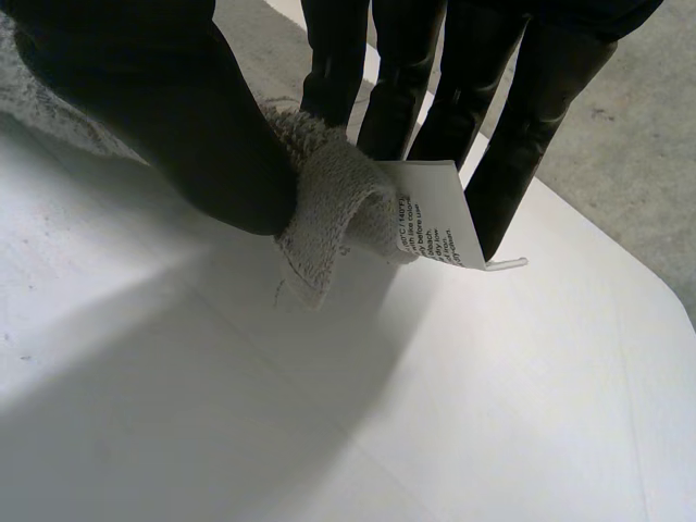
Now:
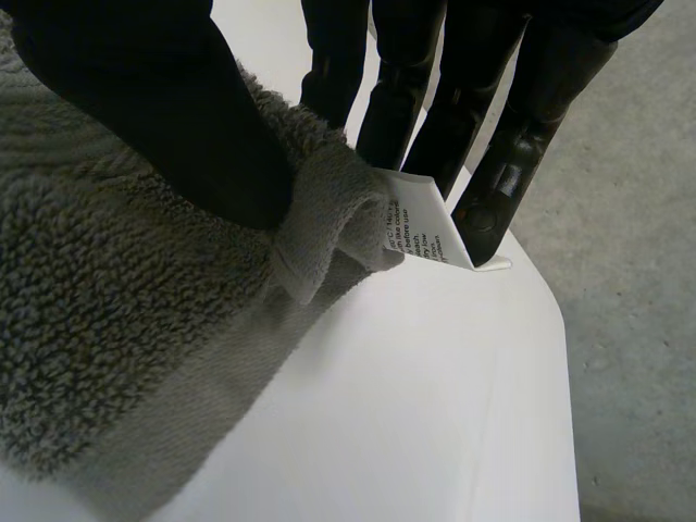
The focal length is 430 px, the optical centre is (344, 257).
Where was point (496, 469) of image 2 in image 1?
[650, 416]
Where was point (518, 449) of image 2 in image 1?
[667, 405]
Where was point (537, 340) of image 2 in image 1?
[658, 319]
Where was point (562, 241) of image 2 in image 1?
[657, 227]
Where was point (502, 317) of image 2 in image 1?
[615, 297]
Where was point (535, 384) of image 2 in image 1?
[668, 354]
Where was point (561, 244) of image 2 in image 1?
[656, 230]
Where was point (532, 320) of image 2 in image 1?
[647, 301]
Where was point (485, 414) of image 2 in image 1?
[624, 372]
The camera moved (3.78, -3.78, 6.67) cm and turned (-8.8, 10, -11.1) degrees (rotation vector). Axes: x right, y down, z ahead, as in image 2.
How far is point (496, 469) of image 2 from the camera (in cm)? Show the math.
Match in image 1: (650, 416)
Lens distortion: small
With the camera's turn undone = (650, 416) rotated by (8.8, -10, 11.1) degrees = (513, 375)
Disparity in y = 375 - 469 = -94 px
Pixels from centre = 375 - 257 = 118 px
Depth = (focal length · move down - pixels from centre · move ahead) / disparity = (430 · (-3.78) - 118 · 6.67) / (-94) = (-1625.4 - 787.06) / (-94) = -2412.46 / (-94) = 25.7 cm
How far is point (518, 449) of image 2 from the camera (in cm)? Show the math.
Match in image 1: (667, 405)
Lens distortion: small
With the camera's turn undone = (667, 405) rotated by (8.8, -10, 11.1) degrees = (529, 368)
Disparity in y = 368 - 449 = -81 px
Pixels from centre = 368 - 257 = 111 px
Depth = (focal length · move down - pixels from centre · move ahead) / disparity = (430 · (-3.78) - 111 · 6.67) / (-81) = (-1625.4 - 740.37) / (-81) = -2365.77 / (-81) = 29.2 cm
